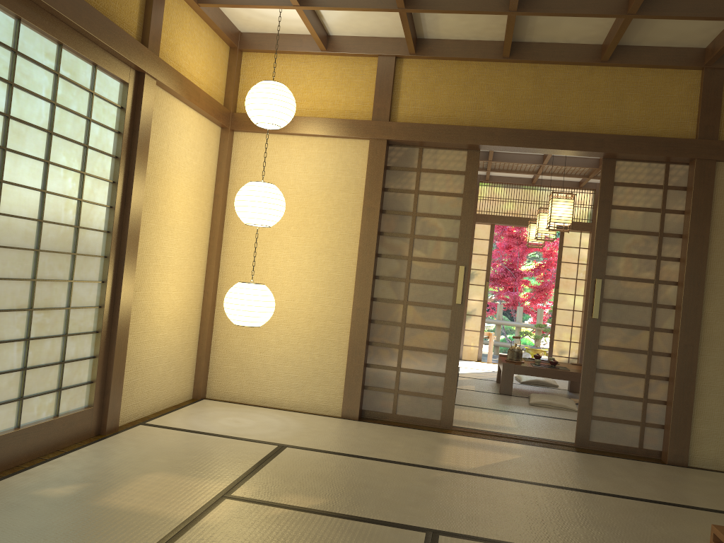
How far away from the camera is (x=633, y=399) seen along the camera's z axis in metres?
4.75

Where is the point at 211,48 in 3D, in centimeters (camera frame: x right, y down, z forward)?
(-116, -172, 484)

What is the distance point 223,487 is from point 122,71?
2.43 meters

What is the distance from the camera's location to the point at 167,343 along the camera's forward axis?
4.60 metres

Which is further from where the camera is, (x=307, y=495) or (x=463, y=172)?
(x=463, y=172)

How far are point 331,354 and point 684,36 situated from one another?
11.4 feet

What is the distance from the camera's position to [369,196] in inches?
196

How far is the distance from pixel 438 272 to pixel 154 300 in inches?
85.5

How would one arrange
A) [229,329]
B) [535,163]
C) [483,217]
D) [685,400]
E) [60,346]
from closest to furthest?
[60,346] → [685,400] → [229,329] → [535,163] → [483,217]

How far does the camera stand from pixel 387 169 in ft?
16.8

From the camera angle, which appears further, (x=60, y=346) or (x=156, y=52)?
(x=156, y=52)

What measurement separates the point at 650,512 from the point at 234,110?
13.6 ft

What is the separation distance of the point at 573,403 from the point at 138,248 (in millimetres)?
4555

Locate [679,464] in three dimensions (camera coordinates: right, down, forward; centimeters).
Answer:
(229, 139, 452)

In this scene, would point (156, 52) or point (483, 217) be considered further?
point (483, 217)

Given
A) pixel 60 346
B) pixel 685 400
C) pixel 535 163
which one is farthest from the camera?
pixel 535 163

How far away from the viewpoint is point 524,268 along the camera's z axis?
1616 centimetres

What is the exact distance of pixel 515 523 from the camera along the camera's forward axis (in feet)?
9.87

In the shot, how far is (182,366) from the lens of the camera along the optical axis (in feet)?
16.0

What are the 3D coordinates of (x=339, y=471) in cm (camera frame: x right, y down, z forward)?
(-13, 113, 353)

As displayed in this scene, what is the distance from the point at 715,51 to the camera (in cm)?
435

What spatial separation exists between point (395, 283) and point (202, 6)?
250cm

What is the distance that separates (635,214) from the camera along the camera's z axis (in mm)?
4798
